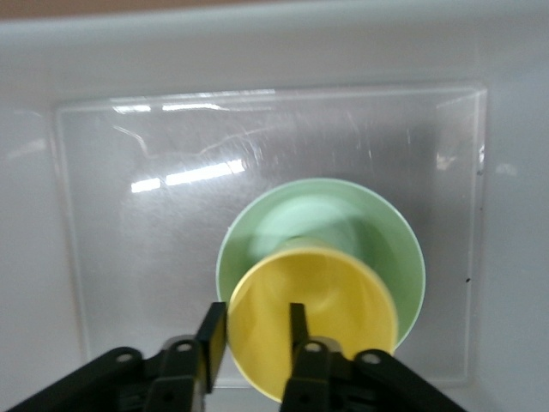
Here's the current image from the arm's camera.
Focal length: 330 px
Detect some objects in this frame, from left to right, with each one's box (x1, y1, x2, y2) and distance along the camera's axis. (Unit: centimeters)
white plastic bin: [0, 1, 549, 412], 23.5 cm
green bowl: [216, 179, 425, 344], 23.1 cm

